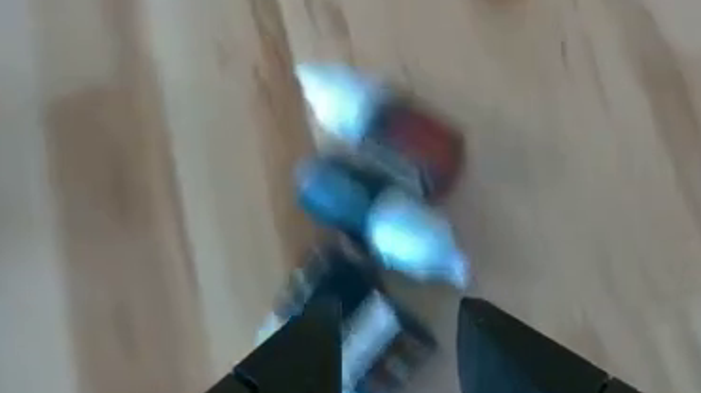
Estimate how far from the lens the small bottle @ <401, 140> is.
160 mm

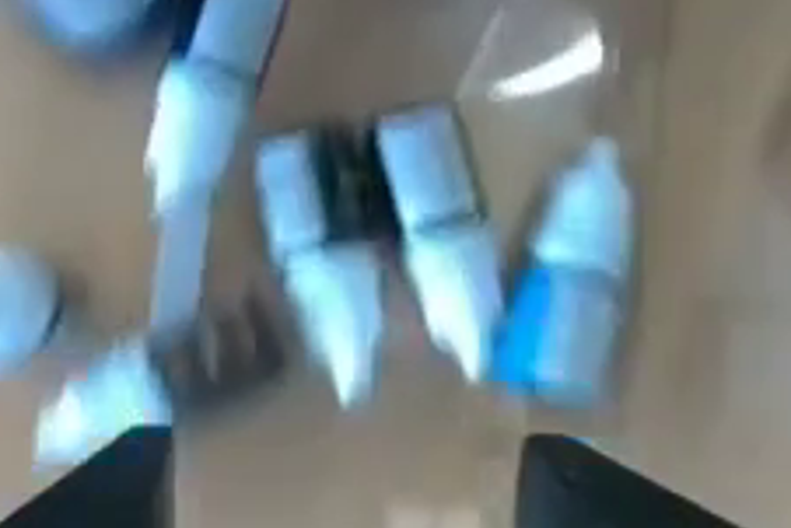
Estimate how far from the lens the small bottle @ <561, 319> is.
205 mm

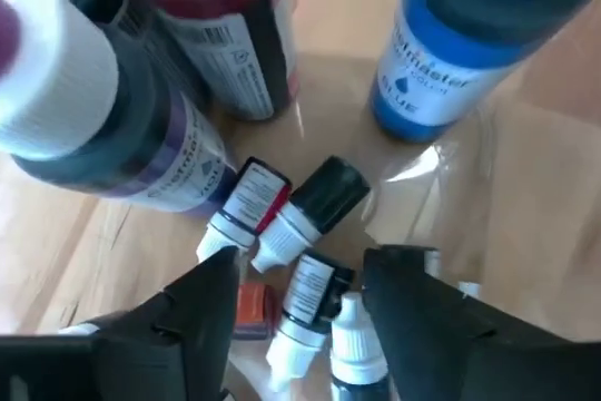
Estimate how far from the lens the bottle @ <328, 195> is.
123 mm

